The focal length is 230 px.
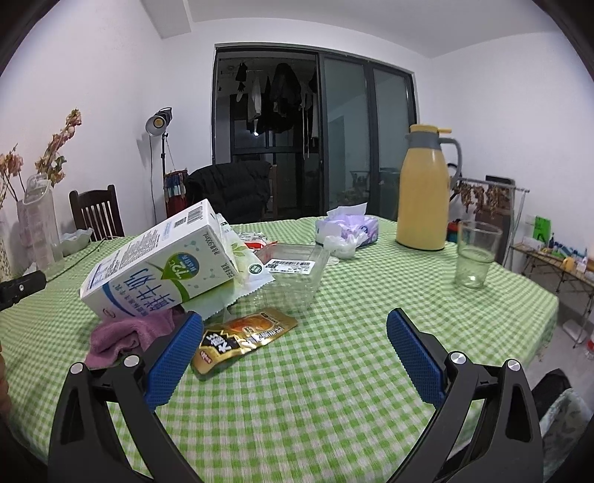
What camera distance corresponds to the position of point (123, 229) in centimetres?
123.0

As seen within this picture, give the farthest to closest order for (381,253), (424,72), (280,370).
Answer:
1. (424,72)
2. (381,253)
3. (280,370)

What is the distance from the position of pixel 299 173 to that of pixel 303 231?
323.2 centimetres

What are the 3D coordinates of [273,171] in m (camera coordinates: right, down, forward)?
(-0.126, -0.424, 1.261)

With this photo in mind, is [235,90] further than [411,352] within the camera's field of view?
Yes

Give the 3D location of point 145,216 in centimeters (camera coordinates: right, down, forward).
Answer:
(-122.9, -24.6, 158.1)

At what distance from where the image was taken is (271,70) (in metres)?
2.450

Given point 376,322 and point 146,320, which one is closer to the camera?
point 146,320

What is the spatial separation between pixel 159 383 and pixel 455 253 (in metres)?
0.597

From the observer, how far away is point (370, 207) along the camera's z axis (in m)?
2.419

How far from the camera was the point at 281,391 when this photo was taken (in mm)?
166

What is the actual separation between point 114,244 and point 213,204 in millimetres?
583

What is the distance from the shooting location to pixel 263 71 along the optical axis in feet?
8.203

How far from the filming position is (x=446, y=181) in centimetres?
43.4

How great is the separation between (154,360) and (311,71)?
3391 mm

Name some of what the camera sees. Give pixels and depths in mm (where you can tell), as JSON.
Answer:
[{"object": "glass", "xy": [477, 255]}, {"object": "cloth", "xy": [126, 334], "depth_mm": 169}, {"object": "gold snack packet", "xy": [245, 336], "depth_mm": 225}, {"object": "table", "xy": [334, 389], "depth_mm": 166}]

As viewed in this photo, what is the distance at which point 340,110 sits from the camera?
2017mm

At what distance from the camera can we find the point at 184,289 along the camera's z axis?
0.218 m
